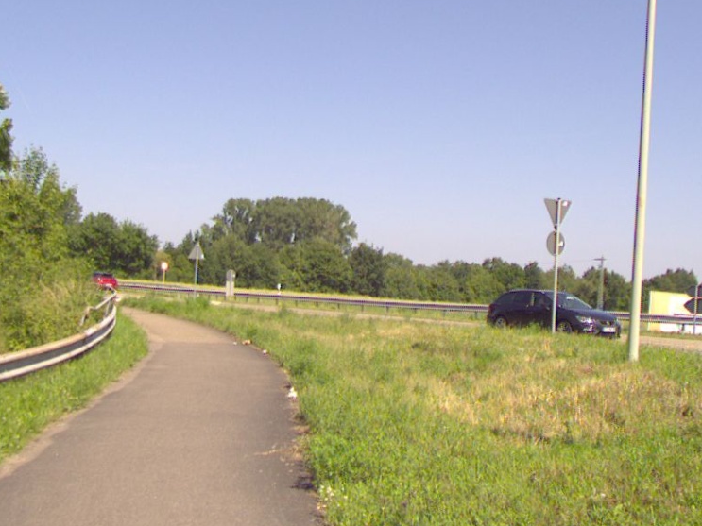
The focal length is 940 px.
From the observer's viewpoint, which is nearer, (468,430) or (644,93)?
(468,430)

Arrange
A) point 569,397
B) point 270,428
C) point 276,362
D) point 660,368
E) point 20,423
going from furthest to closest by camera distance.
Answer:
point 276,362
point 660,368
point 569,397
point 270,428
point 20,423

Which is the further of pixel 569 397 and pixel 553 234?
pixel 553 234

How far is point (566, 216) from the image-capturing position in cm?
2362

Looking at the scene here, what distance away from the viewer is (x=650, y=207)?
1478cm

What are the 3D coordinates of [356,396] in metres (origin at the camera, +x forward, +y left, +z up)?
(11.51, -0.06, -1.57)

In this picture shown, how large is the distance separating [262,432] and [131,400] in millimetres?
2640

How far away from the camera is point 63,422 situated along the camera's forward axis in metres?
9.27

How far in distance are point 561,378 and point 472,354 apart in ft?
15.7

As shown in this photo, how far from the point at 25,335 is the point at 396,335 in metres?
11.9

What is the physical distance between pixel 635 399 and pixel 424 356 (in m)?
9.14

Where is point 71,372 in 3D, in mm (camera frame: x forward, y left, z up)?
(11907, 3637, -1369)

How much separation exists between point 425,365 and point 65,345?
21.4 ft

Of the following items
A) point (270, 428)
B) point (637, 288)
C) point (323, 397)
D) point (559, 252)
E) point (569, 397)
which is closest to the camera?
point (270, 428)

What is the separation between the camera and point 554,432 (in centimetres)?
941

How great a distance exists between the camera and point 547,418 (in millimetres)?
10397

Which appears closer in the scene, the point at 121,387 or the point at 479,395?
the point at 121,387

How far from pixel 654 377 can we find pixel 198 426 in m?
5.76

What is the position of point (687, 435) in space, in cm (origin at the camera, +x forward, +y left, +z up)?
(829, -288, -144)

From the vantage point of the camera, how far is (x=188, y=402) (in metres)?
10.9

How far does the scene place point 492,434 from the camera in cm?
935

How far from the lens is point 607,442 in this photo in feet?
26.2

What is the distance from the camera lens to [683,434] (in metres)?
7.43
